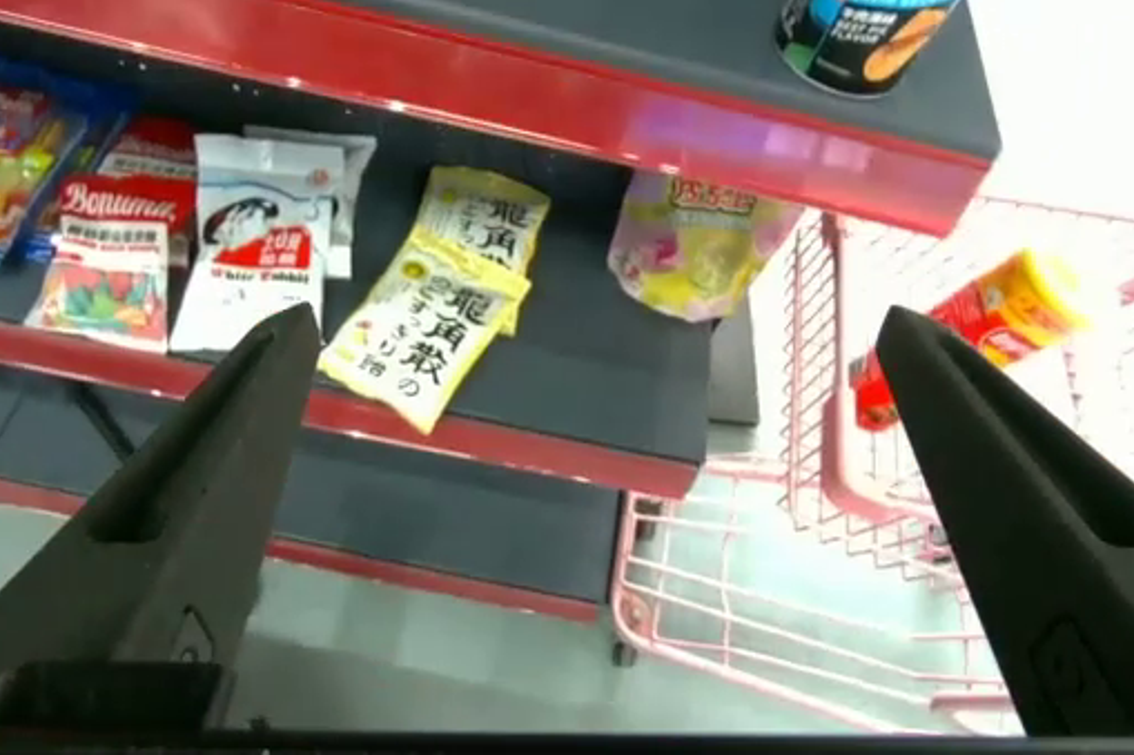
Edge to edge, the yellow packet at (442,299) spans 119 millimeters.
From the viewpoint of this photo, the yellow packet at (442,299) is 703 millimeters away.
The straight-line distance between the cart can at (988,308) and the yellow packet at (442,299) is 450 millimeters.
